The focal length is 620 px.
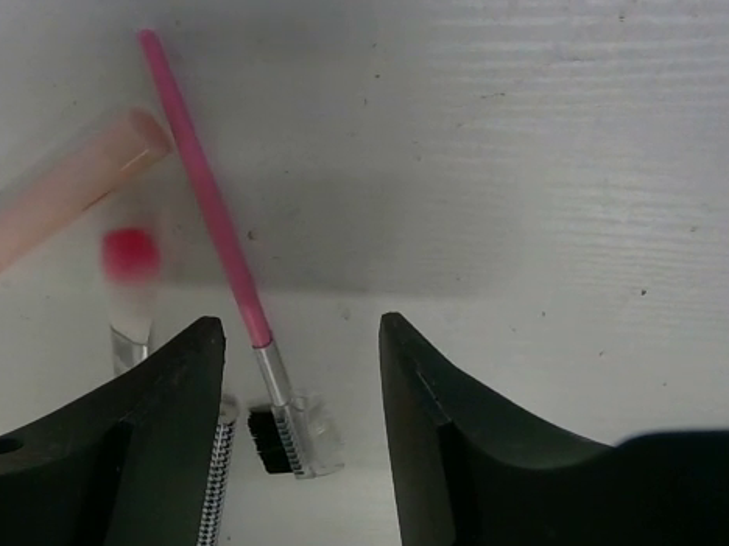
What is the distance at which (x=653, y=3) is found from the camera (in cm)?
12.8

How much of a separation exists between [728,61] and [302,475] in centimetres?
15.5

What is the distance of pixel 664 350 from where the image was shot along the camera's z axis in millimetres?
170

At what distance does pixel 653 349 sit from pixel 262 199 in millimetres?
111

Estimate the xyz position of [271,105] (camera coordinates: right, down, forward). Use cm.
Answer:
(-2.1, -3.9, 13.9)

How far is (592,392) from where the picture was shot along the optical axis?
0.582 feet

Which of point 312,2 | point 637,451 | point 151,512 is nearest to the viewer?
point 637,451

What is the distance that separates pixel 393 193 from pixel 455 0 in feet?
0.148

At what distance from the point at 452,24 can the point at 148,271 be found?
0.316 ft

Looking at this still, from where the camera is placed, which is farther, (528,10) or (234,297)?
(234,297)

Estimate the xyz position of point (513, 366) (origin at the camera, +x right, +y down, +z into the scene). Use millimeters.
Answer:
(41, 26, 173)

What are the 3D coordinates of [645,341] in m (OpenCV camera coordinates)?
(0.074, 0.018, 0.169)

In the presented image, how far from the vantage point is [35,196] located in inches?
5.81

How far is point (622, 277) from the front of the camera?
0.159 metres

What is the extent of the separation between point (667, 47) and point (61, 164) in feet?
0.462

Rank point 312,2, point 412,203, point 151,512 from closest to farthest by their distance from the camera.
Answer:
1. point 151,512
2. point 312,2
3. point 412,203

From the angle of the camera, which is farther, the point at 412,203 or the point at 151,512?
the point at 412,203

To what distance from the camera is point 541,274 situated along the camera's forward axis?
6.27 inches

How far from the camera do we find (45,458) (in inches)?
2.59

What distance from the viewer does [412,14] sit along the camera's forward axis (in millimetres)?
129

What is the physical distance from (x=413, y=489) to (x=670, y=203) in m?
0.095

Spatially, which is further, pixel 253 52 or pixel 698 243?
pixel 698 243

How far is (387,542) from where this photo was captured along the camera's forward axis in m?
0.211
